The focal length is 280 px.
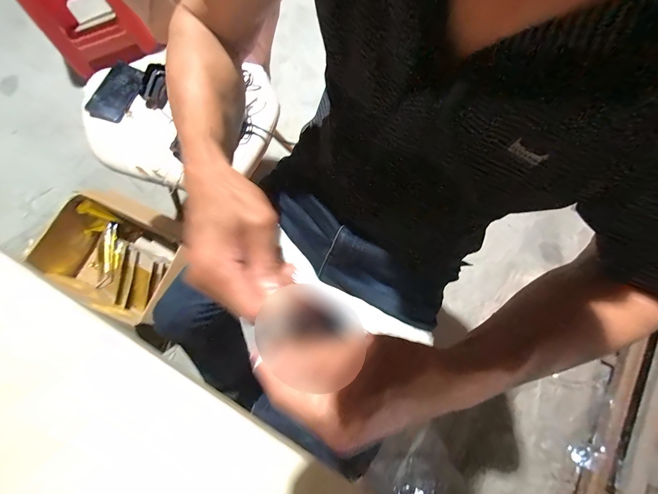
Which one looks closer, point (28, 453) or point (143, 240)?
point (28, 453)

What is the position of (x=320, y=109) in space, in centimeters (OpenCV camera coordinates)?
(-1.4, -22.3, 45.5)

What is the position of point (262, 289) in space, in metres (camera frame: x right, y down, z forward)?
(-0.048, 0.030, 0.200)

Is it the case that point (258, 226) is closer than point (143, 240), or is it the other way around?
point (258, 226)

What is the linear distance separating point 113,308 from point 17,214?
663 mm

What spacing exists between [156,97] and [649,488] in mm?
1724

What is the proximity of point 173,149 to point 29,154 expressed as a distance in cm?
94.1

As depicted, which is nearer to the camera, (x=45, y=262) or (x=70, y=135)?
(x=45, y=262)

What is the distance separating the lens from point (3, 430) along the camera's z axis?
12.75 inches

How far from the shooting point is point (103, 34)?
3.820ft

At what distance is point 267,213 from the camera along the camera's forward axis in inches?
8.04

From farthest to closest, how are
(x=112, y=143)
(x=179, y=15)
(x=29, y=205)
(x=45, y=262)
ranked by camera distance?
(x=29, y=205) > (x=45, y=262) > (x=112, y=143) > (x=179, y=15)

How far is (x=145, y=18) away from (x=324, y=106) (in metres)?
0.592

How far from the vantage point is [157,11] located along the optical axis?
0.662 meters

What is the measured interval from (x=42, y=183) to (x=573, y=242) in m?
2.130

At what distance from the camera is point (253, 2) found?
0.278 meters

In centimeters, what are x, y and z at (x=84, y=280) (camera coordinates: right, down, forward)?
(-92.3, 12.5, 105.9)

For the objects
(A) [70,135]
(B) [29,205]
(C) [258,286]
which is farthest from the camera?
(A) [70,135]

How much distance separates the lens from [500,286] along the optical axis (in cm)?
109.4

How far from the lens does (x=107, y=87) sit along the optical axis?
67.4 cm

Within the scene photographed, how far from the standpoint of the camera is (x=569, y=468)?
993 millimetres

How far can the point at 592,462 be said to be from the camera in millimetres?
905

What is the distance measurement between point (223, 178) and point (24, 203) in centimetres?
142.7
